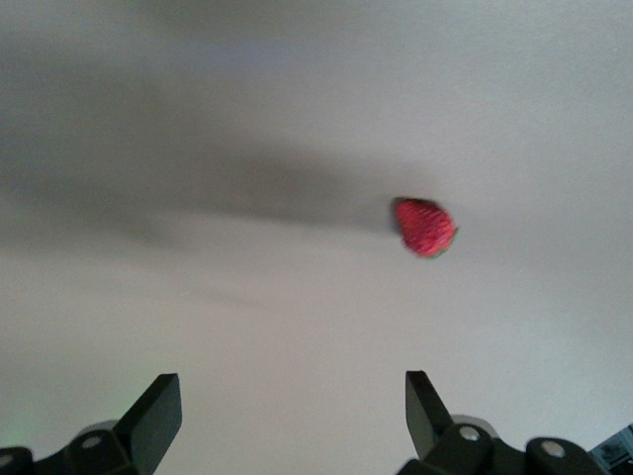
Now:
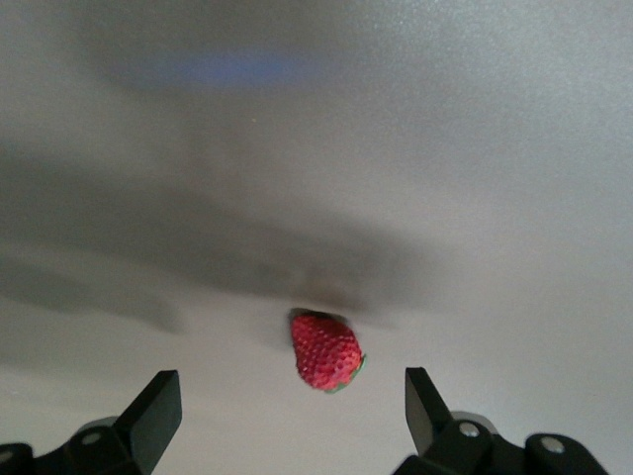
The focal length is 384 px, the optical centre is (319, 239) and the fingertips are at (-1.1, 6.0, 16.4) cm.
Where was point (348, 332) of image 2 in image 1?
[442, 209]
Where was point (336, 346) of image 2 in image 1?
[435, 219]
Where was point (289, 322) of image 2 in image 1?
[393, 208]
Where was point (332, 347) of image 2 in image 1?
[433, 220]
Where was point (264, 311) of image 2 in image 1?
[372, 202]
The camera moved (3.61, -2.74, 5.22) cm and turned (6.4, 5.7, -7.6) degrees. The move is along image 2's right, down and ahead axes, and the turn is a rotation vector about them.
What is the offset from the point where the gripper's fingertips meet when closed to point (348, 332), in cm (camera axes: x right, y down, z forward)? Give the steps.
Match in image 1: (442, 209)
Lens distortion: small
Without the rotation = (442, 209) rotated by (-6.4, -5.7, 7.6) degrees = (401, 266)
Parallax in y = 266 - 332 = -66 px
Pixels from centre = 266 - 239 = 27 px
Depth = (focal length · move down - pixels from centre · move ahead) / parallax = (384 · (-2.74) - 27 · 5.22) / (-66) = (-1052.16 - 140.94) / (-66) = -1193.1 / (-66) = 18.1 cm
Right of the camera = (x - centre x) · depth / focal length = (348 - 319) · 18.1 / 384 = 1.4 cm
Down from the camera = (y - centre y) · depth / focal length = (332 - 239) · 18.1 / 384 = 4.4 cm
From the fingertips = (right, down, depth) - fingertips = (1.4, 4.4, 18.1) - (-1.1, 6.0, 16.4) = (2.5, -1.6, 1.7) cm
Between the fingers? no
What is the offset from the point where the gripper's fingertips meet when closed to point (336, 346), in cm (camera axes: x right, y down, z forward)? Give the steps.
Match in image 1: (435, 219)
Lens distortion: small
Without the rotation = (435, 219) rotated by (-6.4, -5.7, 7.6) degrees = (393, 275)
Parallax in y = 275 - 346 = -71 px
Pixels from centre = 275 - 239 = 36 px
Depth = (focal length · move down - pixels from centre · move ahead) / parallax = (384 · (-2.74) - 36 · 5.22) / (-71) = (-1052.16 - 187.92) / (-71) = -1240.08 / (-71) = 17.5 cm
Right of the camera = (x - centre x) · depth / focal length = (336 - 319) · 17.5 / 384 = 0.8 cm
Down from the camera = (y - centre y) · depth / focal length = (346 - 239) · 17.5 / 384 = 4.9 cm
From the fingertips = (right, down, depth) - fingertips = (0.8, 4.9, 17.5) - (-1.1, 6.0, 16.4) = (1.9, -1.1, 1.1) cm
Between the fingers? maybe
